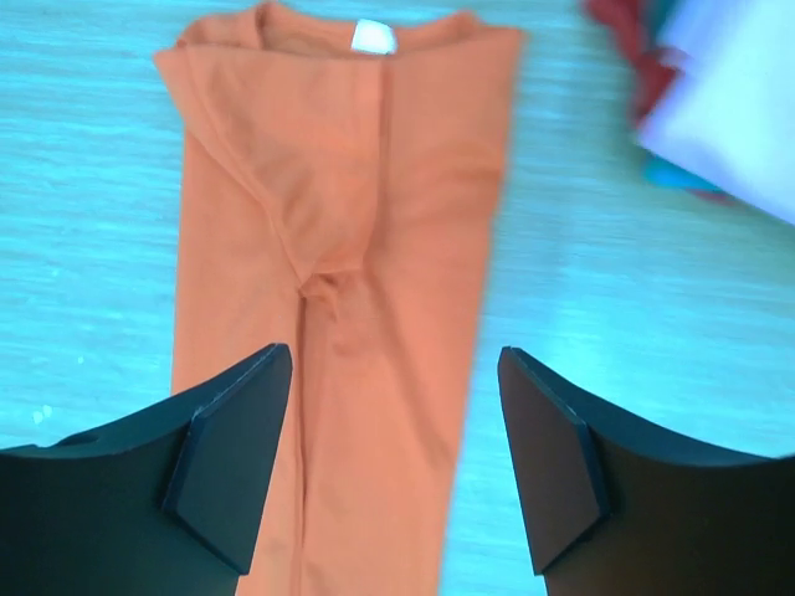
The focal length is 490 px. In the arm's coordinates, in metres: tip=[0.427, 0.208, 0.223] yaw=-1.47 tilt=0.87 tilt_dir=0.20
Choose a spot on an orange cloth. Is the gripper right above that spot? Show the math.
Orange cloth: pixel (343, 180)
Where the gripper would land: (428, 319)
Gap right in the image ≈ -0.058 m
Gap up in the image ≈ 0.097 m
Image right, in the arm's axes = (cos(yaw), sin(yaw)) = (cos(-1.47), sin(-1.47)) = (0.101, -0.995)
Image up, in the arm's axes = (-sin(yaw), cos(yaw)) = (0.995, 0.101)
Move = gap right × image right + gap up × image up = -0.058 × (0.101, -0.995) + 0.097 × (0.995, 0.101) = (0.091, 0.068) m
New position = tip + move = (0.427, 0.208) + (0.091, 0.068) = (0.518, 0.276) m
Distance to move = √(0.091² + 0.068²) = 0.114 m
Lined up (within 0.02 m)? 0.114 ≥ 0.02, so no
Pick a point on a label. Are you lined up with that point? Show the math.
Label: pixel (374, 37)
Where the gripper would land: (428, 319)
Gap right in the image ≈ -0.037 m
Gap up in the image ≈ 0.198 m
Image right, in the arm's axes = (cos(yaw), sin(yaw)) = (cos(-1.47), sin(-1.47)) = (0.101, -0.995)
Image up, in the arm's axes = (-sin(yaw), cos(yaw)) = (0.995, 0.101)
Move = gap right × image right + gap up × image up = -0.037 × (0.101, -0.995) + 0.198 × (0.995, 0.101) = (0.193, 0.057) m
New position = tip + move = (0.427, 0.208) + (0.193, 0.057) = (0.620, 0.265) m
Distance to move = √(0.193² + 0.057²) = 0.201 m
Lined up (within 0.02 m)? 0.201 ≥ 0.02, so no
